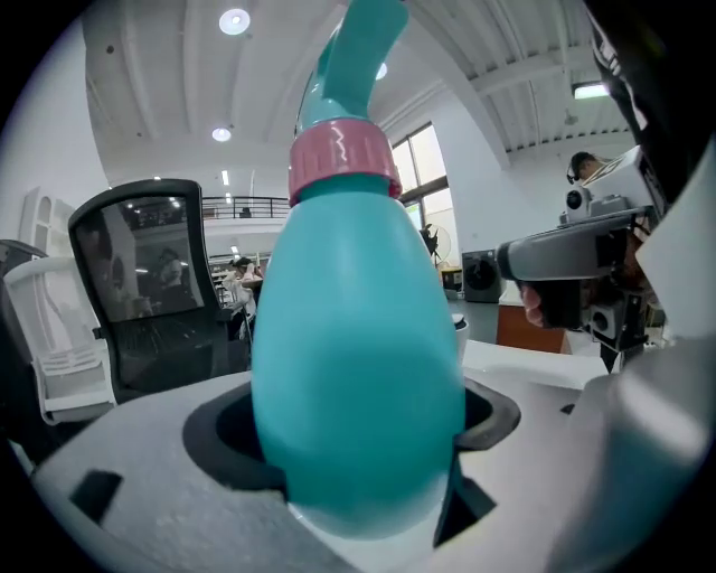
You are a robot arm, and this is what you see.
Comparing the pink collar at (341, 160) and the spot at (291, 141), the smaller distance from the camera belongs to the pink collar at (341, 160).
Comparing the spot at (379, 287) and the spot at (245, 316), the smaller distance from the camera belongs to the spot at (379, 287).
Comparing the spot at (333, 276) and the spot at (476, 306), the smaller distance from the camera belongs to the spot at (333, 276).
